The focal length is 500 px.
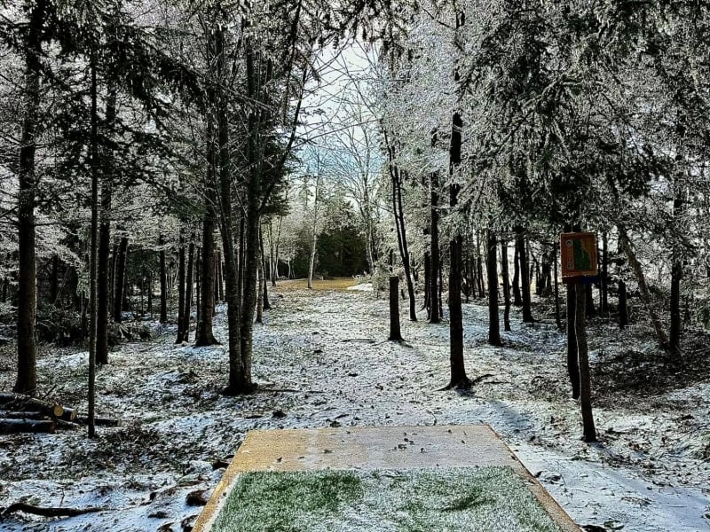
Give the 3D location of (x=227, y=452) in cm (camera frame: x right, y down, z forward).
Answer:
(-152, 223, 592)

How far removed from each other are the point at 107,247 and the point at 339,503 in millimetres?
8630

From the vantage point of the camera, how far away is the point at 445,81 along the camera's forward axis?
9.14m

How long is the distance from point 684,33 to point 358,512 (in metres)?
3.87

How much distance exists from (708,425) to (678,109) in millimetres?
3566

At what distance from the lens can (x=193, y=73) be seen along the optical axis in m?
4.27

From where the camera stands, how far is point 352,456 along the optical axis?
13.6ft

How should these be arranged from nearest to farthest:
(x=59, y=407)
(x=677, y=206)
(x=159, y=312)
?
(x=59, y=407), (x=677, y=206), (x=159, y=312)

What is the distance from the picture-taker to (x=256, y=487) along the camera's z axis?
11.5ft

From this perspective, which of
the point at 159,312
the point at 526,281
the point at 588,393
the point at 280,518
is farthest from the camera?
the point at 159,312

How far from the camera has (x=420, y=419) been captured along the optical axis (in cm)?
669

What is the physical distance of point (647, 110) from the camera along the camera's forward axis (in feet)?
19.2

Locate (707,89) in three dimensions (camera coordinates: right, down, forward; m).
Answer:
(3.78, -1.89, 5.32)

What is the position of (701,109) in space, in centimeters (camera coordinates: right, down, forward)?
(348, -157, 498)

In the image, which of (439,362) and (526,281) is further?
(526,281)

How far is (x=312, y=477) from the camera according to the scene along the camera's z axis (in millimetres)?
3662

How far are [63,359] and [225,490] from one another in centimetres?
988

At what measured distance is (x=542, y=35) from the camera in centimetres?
441

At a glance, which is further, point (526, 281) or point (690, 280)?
point (526, 281)

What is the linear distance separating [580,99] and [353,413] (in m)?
4.92

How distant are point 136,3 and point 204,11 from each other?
202 inches

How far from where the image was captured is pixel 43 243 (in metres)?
11.1

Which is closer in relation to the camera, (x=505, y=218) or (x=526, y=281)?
(x=505, y=218)
